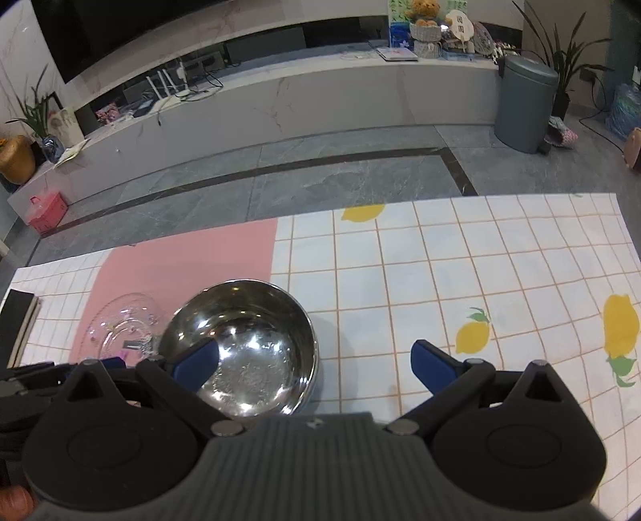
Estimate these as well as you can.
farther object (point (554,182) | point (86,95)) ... point (86,95)
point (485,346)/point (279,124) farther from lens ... point (279,124)
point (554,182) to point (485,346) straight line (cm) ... 112
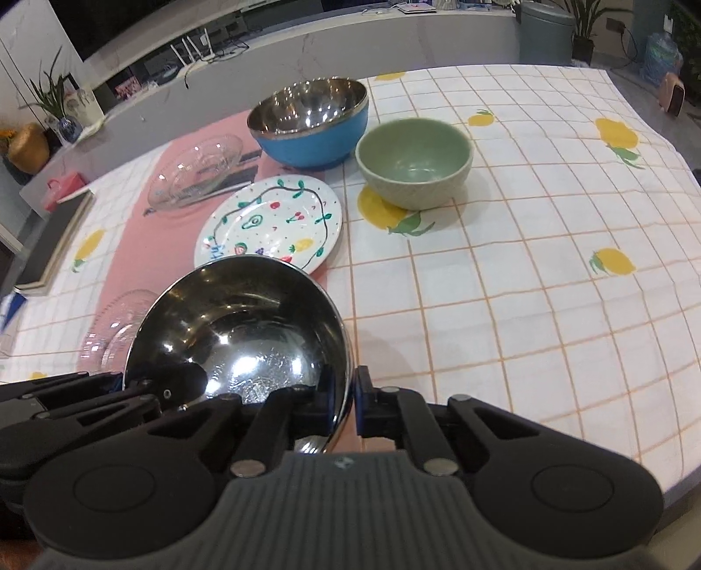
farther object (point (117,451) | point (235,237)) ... point (235,237)
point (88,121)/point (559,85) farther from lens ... point (88,121)
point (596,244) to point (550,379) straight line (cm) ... 14
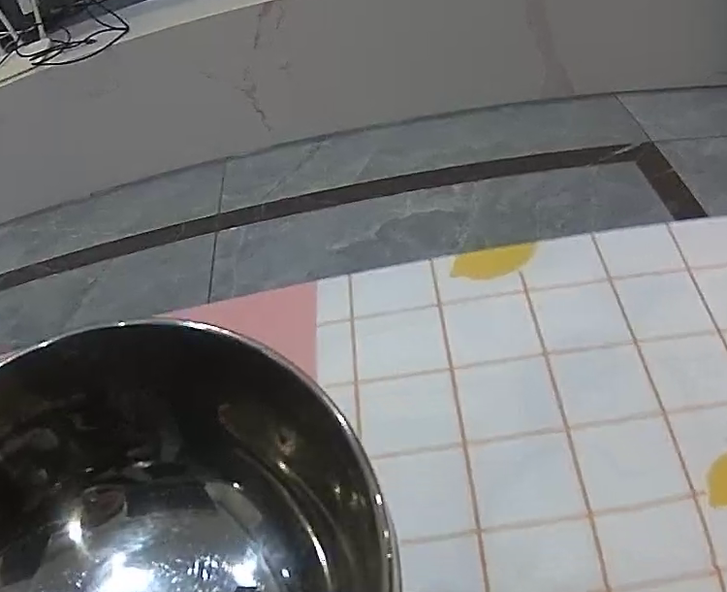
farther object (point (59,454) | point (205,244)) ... point (205,244)
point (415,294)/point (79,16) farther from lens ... point (79,16)
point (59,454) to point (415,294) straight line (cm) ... 29
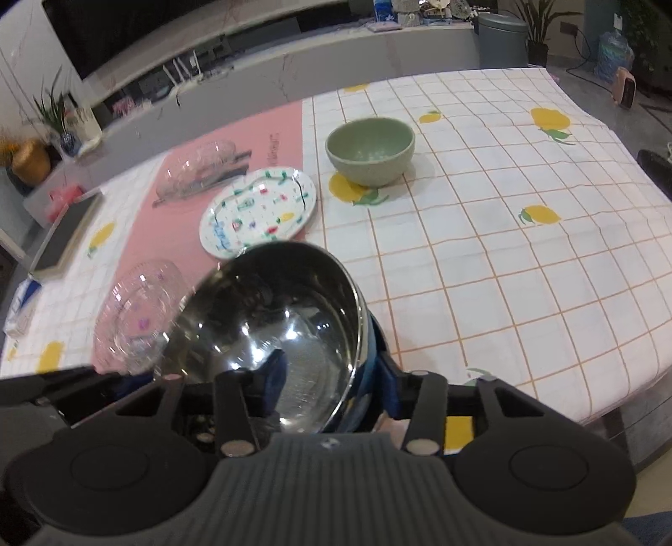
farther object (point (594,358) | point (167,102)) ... point (167,102)
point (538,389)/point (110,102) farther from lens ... point (110,102)
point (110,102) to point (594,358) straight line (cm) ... 233
